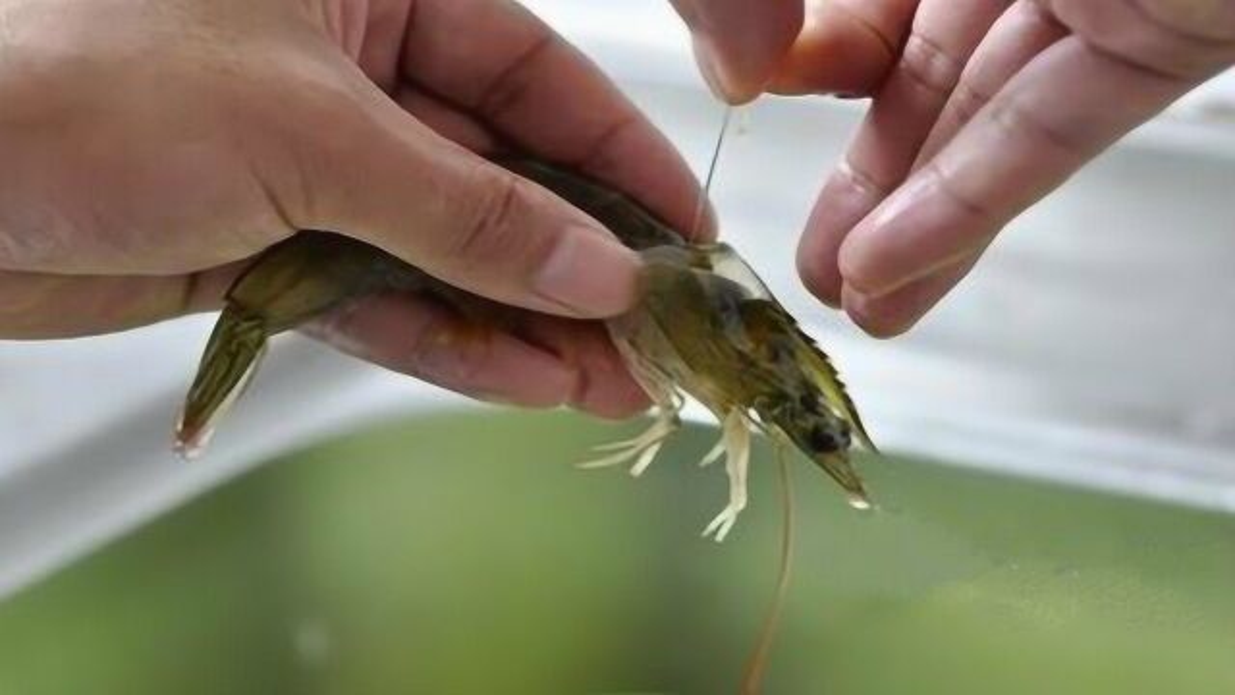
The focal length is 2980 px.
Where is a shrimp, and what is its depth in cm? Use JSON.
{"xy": [655, 338], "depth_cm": 53.9}
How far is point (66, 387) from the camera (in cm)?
59.0
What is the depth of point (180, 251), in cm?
51.2
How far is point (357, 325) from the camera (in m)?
0.578
